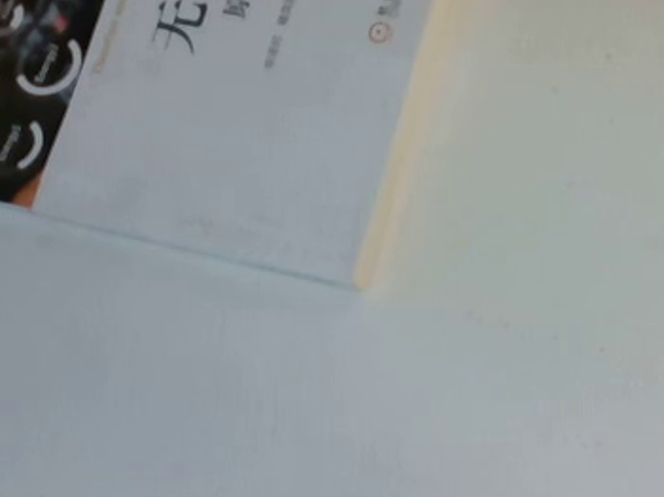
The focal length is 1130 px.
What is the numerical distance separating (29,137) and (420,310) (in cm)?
13.5

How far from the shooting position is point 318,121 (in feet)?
1.08

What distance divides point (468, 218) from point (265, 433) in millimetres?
82

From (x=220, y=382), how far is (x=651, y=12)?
161mm

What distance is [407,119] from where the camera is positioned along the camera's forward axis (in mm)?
325

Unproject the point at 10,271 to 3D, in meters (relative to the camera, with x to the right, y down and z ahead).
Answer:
(-0.097, 0.007, 0.352)

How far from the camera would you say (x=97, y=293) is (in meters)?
0.34

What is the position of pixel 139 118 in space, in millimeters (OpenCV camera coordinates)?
(-58, -40, 348)

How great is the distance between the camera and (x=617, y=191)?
12.07 inches

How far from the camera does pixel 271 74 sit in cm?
33.9

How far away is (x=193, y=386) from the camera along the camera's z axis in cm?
32.6

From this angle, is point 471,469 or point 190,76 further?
point 190,76

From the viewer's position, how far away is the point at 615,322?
0.976 feet

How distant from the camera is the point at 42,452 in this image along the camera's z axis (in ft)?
1.09

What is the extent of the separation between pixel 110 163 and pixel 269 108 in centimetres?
5.1

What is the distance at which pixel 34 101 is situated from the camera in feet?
1.18

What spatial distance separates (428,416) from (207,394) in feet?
0.21

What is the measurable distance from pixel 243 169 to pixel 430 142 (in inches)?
2.18

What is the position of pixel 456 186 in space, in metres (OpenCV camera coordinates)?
(0.035, -0.018, 0.320)

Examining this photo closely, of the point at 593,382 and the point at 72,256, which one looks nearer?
the point at 593,382
